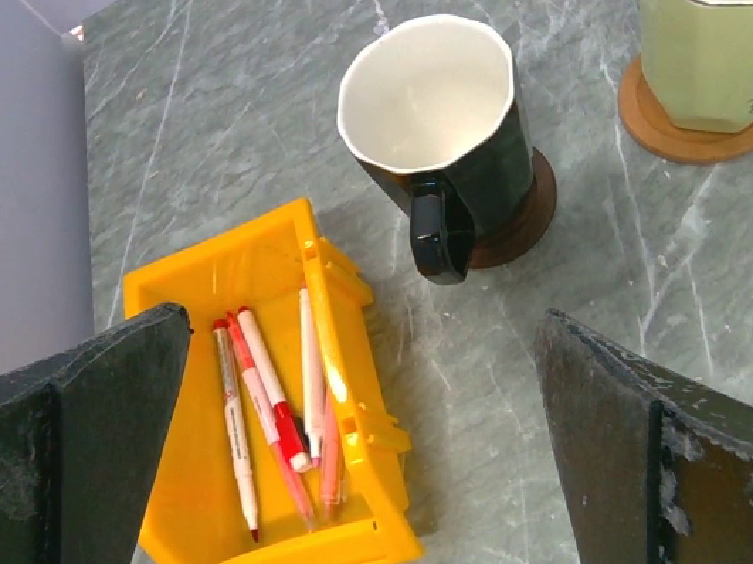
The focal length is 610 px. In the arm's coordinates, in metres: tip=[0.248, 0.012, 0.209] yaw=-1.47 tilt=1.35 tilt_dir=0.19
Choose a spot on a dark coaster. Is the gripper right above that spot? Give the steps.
Dark coaster: at (498, 247)
Where the gripper would land: (506, 434)
Gap right in the picture ≈ 0.006 m
Gap up in the picture ≈ 0.099 m
Picture right, in the arm's axes = (cos(yaw), sin(yaw)) = (cos(-1.47), sin(-1.47)) = (0.101, -0.995)
Picture up, in the arm's axes = (-sin(yaw), cos(yaw)) = (0.995, 0.101)
Move = gap right · picture right + gap up · picture up = 0.006 · (0.101, -0.995) + 0.099 · (0.995, 0.101) = (0.099, 0.004) m
New position = tip + move = (0.248, 0.012) + (0.099, 0.004) = (0.347, 0.016) m
Length of the move = √(0.099² + 0.004²) = 0.099 m
Lined up (within 0.02 m)? 0.099 ≥ 0.02, so no
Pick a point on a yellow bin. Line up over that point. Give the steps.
Yellow bin: at (244, 268)
Where the gripper would land: (506, 434)
Gap right in the picture ≈ -0.136 m
Gap up in the picture ≈ 0.090 m
Picture right, in the arm's axes = (cos(yaw), sin(yaw)) = (cos(-1.47), sin(-1.47)) = (0.101, -0.995)
Picture up, in the arm's axes = (-sin(yaw), cos(yaw)) = (0.995, 0.101)
Move = gap right · picture right + gap up · picture up = -0.136 · (0.101, -0.995) + 0.090 · (0.995, 0.101) = (0.076, 0.144) m
New position = tip + move = (0.248, 0.012) + (0.076, 0.144) = (0.324, 0.156) m
Length of the move = √(0.076² + 0.144²) = 0.163 m
Already lined up (within 0.02 m)? 0.163 ≥ 0.02, so no
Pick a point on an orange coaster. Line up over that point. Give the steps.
Orange coaster: at (687, 146)
Where the gripper would land: (506, 434)
Gap right in the picture ≈ 0.112 m
Gap up in the picture ≈ 0.146 m
Picture right, in the arm's axes = (cos(yaw), sin(yaw)) = (cos(-1.47), sin(-1.47)) = (0.101, -0.995)
Picture up, in the arm's axes = (-sin(yaw), cos(yaw)) = (0.995, 0.101)
Move = gap right · picture right + gap up · picture up = 0.112 · (0.101, -0.995) + 0.146 · (0.995, 0.101) = (0.157, -0.097) m
New position = tip + move = (0.248, 0.012) + (0.157, -0.097) = (0.405, -0.085) m
Length of the move = √(0.157² + (-0.097)²) = 0.185 m
Already lined up (within 0.02 m)? 0.185 ≥ 0.02, so no
